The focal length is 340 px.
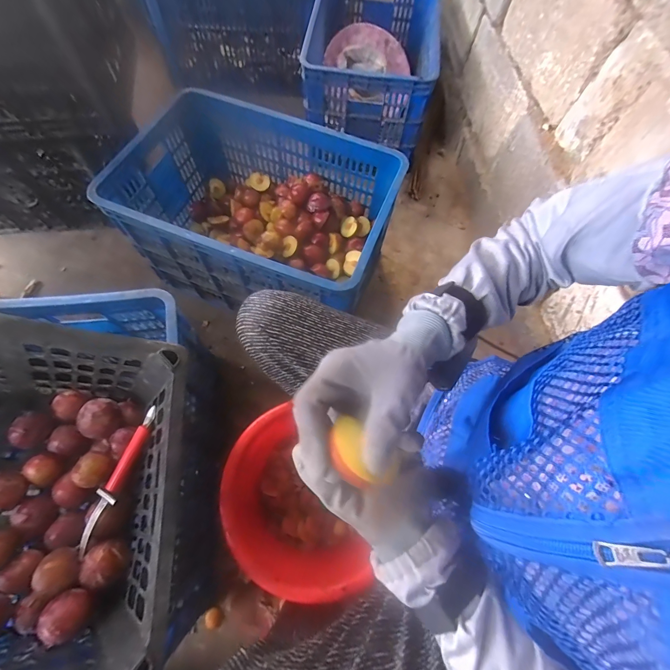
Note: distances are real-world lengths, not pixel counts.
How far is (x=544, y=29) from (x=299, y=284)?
0.718 metres

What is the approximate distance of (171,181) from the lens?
810 millimetres

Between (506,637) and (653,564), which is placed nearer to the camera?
(653,564)

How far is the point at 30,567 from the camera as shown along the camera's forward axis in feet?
1.454

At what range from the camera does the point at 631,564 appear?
5.62 inches

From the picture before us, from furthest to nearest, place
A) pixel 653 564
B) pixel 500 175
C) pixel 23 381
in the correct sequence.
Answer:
pixel 500 175 > pixel 23 381 > pixel 653 564

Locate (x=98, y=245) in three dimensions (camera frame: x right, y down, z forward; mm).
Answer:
(-663, -250, 939)

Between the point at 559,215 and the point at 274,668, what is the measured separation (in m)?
0.479

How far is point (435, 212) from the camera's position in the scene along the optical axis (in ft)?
3.342

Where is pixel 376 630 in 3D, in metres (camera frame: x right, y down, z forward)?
(0.041, 0.291, 0.330)

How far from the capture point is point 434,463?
380 mm

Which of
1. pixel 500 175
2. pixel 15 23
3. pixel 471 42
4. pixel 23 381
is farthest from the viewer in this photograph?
pixel 471 42

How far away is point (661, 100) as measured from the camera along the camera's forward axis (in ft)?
1.519

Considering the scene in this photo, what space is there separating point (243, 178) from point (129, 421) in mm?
694

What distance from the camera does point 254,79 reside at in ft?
3.906

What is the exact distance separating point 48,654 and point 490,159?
121.4 cm

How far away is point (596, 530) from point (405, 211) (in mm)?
995

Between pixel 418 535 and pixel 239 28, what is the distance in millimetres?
1438

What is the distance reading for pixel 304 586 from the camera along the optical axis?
469 millimetres

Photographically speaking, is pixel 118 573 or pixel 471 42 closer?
pixel 118 573

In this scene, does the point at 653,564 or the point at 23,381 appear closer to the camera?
the point at 653,564

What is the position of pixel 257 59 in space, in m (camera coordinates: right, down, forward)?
(-0.265, -0.945, 1.148)

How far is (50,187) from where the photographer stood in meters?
0.847
